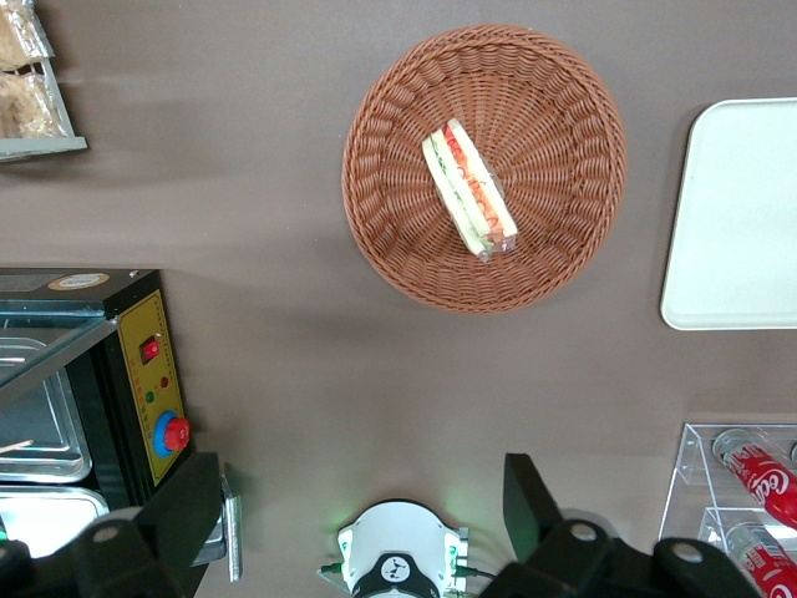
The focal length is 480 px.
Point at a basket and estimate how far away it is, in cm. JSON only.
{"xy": [399, 249], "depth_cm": 57.0}
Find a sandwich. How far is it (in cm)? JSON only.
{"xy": [470, 189], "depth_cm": 47.2}
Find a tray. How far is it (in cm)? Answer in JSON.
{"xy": [735, 212], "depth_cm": 55.5}
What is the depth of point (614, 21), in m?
0.49
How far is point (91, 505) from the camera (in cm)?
55.6
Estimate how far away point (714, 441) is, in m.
0.65
